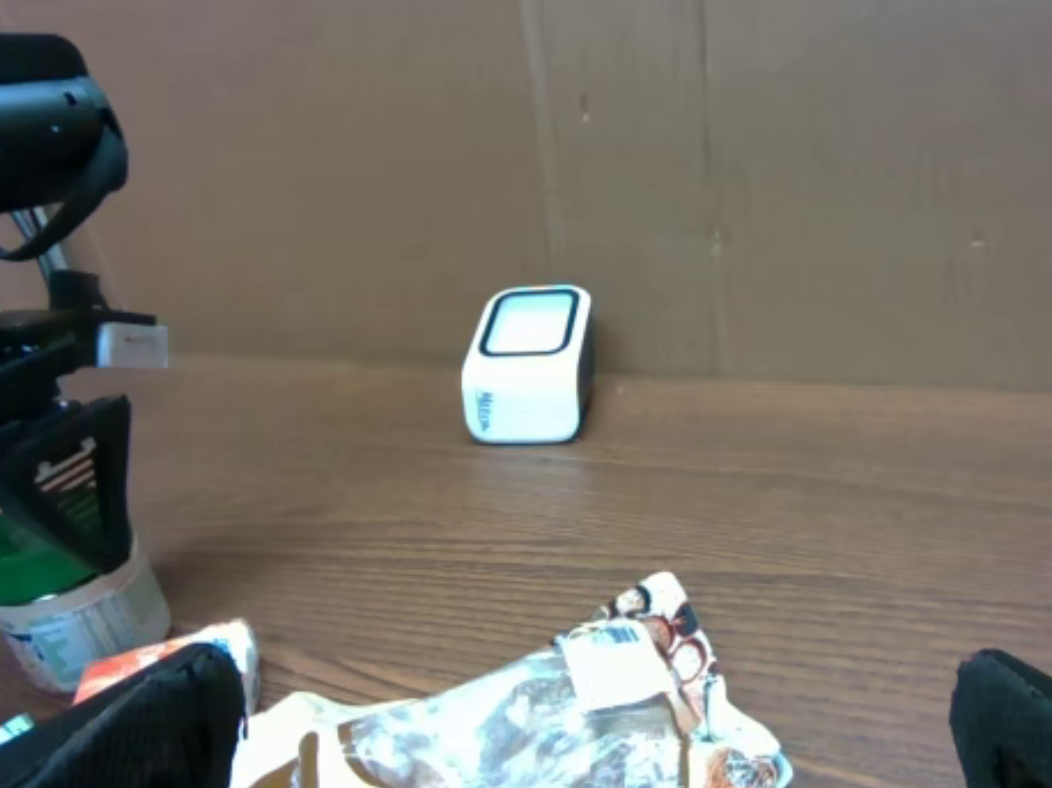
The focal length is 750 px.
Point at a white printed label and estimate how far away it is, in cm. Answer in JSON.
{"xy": [616, 665], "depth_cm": 30.9}
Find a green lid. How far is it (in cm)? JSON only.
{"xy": [19, 566], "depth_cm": 33.2}
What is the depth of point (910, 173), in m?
0.53
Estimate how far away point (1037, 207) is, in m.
0.51
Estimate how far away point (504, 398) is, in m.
0.55
